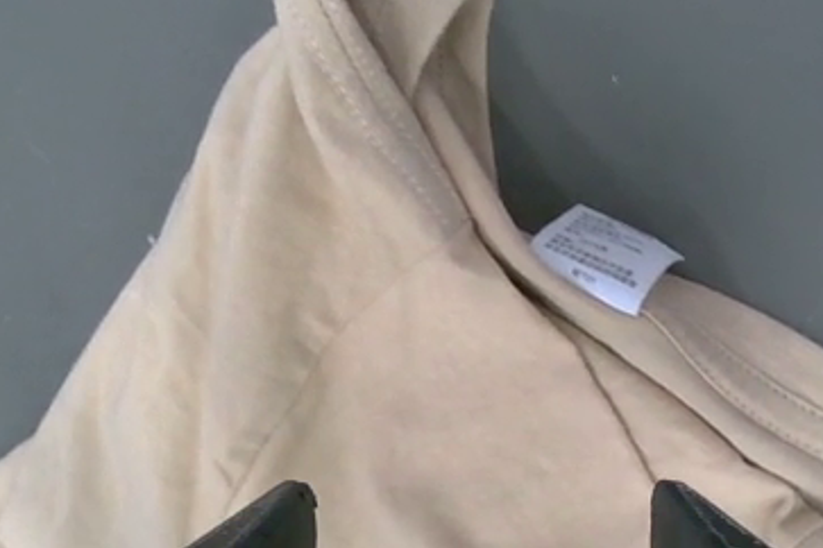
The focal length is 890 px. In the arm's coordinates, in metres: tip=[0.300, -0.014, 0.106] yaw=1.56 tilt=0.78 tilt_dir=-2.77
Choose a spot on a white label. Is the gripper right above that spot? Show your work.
White label: at (601, 259)
Where the gripper would land: (591, 413)
Gap right in the image ≈ 0.004 m
Gap up in the image ≈ 0.038 m
Image right, in the arm's axes = (cos(yaw), sin(yaw)) = (cos(1.56), sin(1.56)) = (0.011, 1.000)
Image up, in the arm's axes = (-sin(yaw), cos(yaw)) = (-1.000, 0.011)
Move = gap right * image right + gap up * image up = 0.004 * (0.011, 1.000) + 0.038 * (-1.000, 0.011) = (-0.038, 0.004) m
Goal = tip + move = (0.300, -0.014) + (-0.038, 0.004) = (0.262, -0.010) m
Distance to move = sqrt((-0.038)^2 + 0.004^2) = 0.038 m
Lined up (within 0.02 m)? 0.038 >= 0.02, so no
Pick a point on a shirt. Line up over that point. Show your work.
Shirt: at (461, 349)
Where the gripper would land: (591, 413)
Gap right in the image ≈ -0.032 m
Gap up in the image ≈ 0.015 m
Image right, in the arm's axes = (cos(yaw), sin(yaw)) = (cos(1.56), sin(1.56)) = (0.011, 1.000)
Image up, in the arm's axes = (-sin(yaw), cos(yaw)) = (-1.000, 0.011)
Move = gap right * image right + gap up * image up = -0.032 * (0.011, 1.000) + 0.015 * (-1.000, 0.011) = (-0.015, -0.032) m
Goal = tip + move = (0.300, -0.014) + (-0.015, -0.032) = (0.285, -0.046) m
Distance to move = sqrt((-0.015)^2 + (-0.032)^2) = 0.035 m
Lined up before the move (within 0.02 m)? 0.035 >= 0.02, so no
